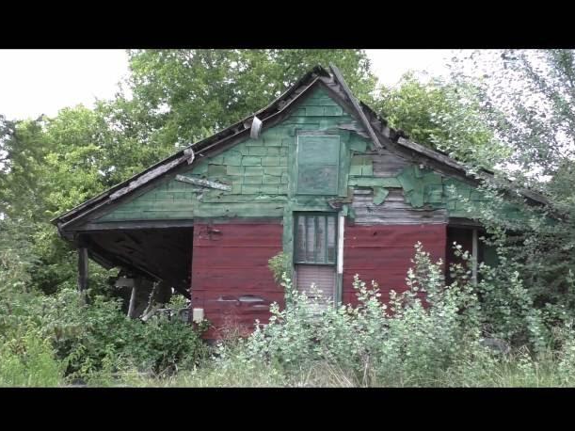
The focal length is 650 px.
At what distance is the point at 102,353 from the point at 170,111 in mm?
18561

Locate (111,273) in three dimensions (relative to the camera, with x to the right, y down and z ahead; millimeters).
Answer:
(-5860, 1927, 21485)

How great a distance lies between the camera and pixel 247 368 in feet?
25.7

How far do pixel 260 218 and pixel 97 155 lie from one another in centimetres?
1802

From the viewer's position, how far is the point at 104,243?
12.8 meters

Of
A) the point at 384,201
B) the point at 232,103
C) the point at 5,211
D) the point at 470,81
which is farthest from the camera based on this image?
the point at 232,103

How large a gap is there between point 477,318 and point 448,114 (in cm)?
291

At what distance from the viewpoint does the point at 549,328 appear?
851 centimetres

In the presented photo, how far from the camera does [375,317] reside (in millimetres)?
8135

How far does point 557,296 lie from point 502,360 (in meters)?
1.11

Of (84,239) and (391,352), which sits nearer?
(391,352)

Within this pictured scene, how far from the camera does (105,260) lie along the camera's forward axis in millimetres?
14033

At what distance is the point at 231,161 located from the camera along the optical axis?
1131cm

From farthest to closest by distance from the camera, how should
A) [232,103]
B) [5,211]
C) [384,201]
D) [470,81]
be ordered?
1. [232,103]
2. [384,201]
3. [470,81]
4. [5,211]

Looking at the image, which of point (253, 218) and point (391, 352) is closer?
point (391, 352)

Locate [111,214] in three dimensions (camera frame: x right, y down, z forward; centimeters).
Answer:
(-312, -3, 1143)

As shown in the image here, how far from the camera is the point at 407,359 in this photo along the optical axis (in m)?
7.79

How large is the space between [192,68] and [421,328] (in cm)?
1990

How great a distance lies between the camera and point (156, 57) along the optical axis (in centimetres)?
2599

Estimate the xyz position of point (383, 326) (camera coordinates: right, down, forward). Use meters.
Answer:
(1.40, 1.61, 9.42)

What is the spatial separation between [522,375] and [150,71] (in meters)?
22.5

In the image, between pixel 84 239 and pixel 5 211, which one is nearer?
pixel 5 211

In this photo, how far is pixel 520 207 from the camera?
8.91 meters
